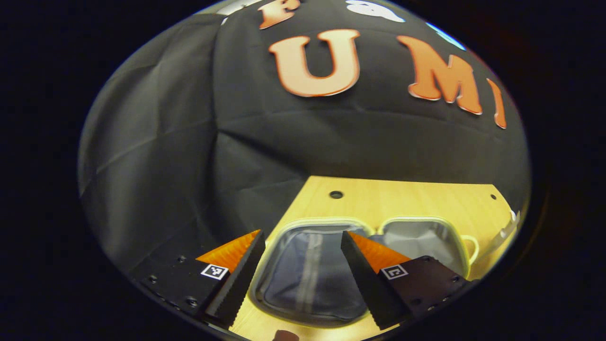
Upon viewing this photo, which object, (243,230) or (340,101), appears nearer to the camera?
(340,101)

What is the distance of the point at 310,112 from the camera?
40.6cm

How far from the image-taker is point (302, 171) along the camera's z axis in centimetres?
55.9

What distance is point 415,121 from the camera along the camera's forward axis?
0.322m

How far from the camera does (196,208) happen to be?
477 millimetres

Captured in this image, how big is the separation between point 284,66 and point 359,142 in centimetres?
34.1

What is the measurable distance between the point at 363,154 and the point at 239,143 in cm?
44.6

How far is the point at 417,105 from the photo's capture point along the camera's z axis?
288 millimetres

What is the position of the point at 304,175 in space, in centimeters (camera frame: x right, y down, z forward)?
(0.5, 1.7, 57.0)

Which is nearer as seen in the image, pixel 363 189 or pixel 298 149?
pixel 363 189

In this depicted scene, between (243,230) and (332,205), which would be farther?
(243,230)

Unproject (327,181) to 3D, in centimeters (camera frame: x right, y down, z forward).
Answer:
(7.7, 3.5, 46.4)

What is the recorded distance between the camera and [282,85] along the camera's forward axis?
1.204ft

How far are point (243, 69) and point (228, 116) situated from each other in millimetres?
210

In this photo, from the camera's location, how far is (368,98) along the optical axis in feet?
1.082

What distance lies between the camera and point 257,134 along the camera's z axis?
50.1 centimetres

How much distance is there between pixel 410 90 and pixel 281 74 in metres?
0.366
